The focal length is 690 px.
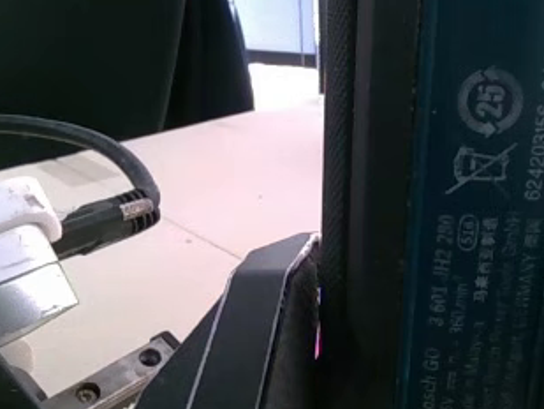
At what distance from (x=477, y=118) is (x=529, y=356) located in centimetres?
2.5

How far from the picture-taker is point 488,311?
0.066 m

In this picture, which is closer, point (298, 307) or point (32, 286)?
point (298, 307)

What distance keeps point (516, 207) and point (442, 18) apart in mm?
19

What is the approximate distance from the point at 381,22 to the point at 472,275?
26 mm

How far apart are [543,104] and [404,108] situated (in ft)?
0.042

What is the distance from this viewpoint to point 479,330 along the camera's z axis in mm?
67

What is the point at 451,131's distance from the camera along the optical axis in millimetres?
63

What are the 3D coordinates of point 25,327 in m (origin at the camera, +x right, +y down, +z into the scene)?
(-0.045, 0.023, 0.134)

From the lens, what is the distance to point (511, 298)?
65mm

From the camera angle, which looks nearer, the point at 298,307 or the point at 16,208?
the point at 298,307

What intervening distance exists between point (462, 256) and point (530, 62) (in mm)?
19

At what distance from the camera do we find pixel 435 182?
0.210 ft

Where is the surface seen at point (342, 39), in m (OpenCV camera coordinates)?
(0.007, -0.016, 0.067)

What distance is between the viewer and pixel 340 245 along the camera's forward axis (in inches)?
2.85

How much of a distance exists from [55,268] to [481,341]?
0.311ft

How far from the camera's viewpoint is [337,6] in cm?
6.7

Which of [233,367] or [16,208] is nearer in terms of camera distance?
[233,367]

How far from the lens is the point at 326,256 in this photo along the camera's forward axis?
76mm

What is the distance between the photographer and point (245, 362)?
0.063 m

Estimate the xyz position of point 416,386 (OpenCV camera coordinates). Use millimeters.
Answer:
(15, 19, 70)
